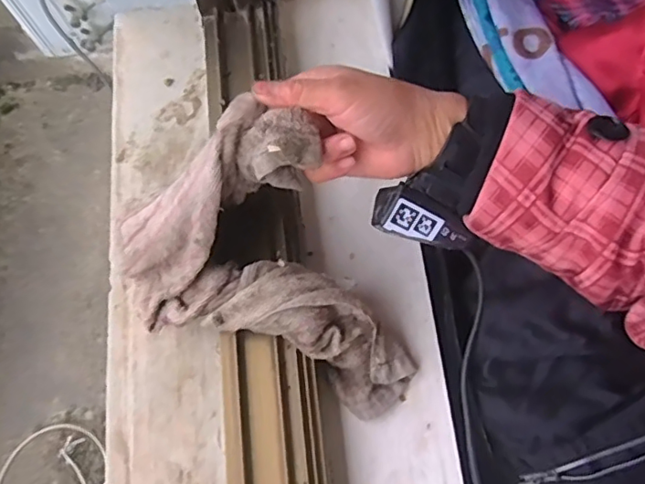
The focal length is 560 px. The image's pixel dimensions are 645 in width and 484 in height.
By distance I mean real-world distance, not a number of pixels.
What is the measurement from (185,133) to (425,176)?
275 mm

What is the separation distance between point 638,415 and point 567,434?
55mm

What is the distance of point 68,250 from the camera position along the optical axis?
1475 mm

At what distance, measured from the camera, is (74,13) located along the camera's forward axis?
1.122 m

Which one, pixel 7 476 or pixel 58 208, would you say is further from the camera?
pixel 58 208

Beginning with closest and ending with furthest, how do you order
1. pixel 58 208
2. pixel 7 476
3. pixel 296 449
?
pixel 296 449 < pixel 7 476 < pixel 58 208

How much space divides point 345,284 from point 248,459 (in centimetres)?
15.2

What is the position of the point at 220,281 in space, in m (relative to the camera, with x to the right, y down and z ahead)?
(-0.080, 0.031, 0.437)

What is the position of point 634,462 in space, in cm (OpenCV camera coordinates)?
(24.0, 16.9, 42.8)

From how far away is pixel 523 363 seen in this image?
1.548ft

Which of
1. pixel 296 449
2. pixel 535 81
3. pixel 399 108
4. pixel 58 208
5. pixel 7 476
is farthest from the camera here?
pixel 58 208

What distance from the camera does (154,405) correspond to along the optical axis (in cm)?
46.5

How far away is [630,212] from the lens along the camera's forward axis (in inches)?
12.84

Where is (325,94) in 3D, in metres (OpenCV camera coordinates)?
(0.002, -0.089, 0.337)

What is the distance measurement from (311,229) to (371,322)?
0.393 feet

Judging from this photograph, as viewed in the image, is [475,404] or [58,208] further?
[58,208]

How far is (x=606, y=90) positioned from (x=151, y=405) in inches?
18.39

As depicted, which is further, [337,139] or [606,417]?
[606,417]

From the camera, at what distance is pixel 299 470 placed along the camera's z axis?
1.361ft

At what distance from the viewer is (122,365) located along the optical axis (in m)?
0.478

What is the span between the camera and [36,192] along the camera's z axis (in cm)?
157.8

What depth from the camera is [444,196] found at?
0.371 m

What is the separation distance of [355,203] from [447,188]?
0.473ft
